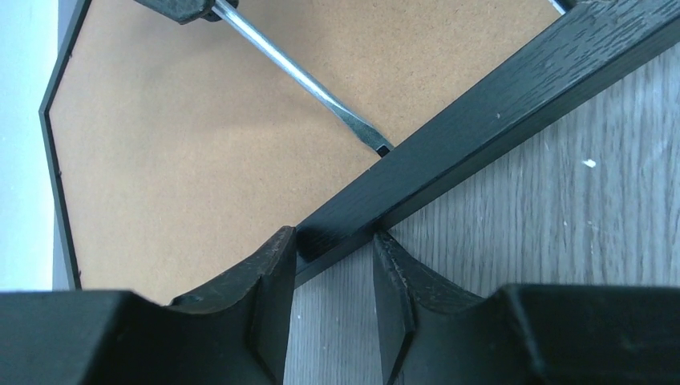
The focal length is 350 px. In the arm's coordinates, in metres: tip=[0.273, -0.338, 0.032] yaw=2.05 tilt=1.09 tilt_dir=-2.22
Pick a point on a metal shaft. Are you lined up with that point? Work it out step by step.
Metal shaft: pixel (360, 126)
Going straight down, the gripper lands at: (333, 236)
Offset right in the picture: about 0.015 m
Offset up in the picture: about 0.045 m
Picture right, in the arm's axes = (cos(yaw), sin(yaw)) = (cos(2.05), sin(2.05)) = (-0.461, 0.887)
Picture up, in the arm's axes = (-sin(yaw), cos(yaw)) = (-0.887, -0.461)
Move = offset right * picture right + offset up * picture up = 0.015 * (-0.461, 0.887) + 0.045 * (-0.887, -0.461) = (-0.047, -0.007) m
New position = tip + move = (0.273, -0.338) + (-0.047, -0.007) = (0.226, -0.345) m
Length of the move = sqrt((-0.047)^2 + (-0.007)^2) = 0.048 m
Lined up (within 0.02 m)? 0.048 >= 0.02, so no
